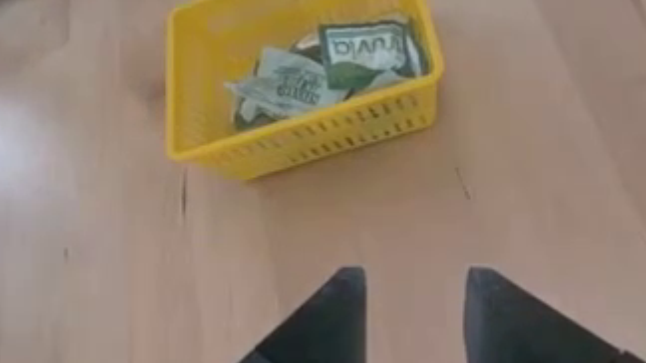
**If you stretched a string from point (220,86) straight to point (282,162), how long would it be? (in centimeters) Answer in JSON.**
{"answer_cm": 7.7}

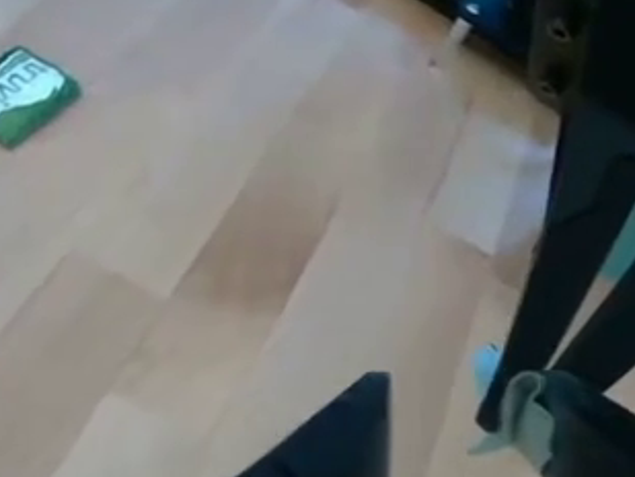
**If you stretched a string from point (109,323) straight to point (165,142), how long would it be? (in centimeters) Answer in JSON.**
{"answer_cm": 10.7}

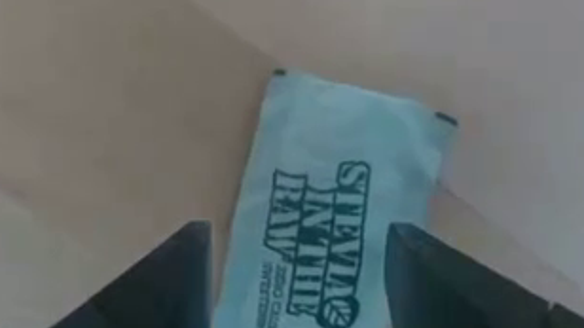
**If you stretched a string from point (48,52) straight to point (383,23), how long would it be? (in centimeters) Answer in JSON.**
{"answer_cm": 5.7}

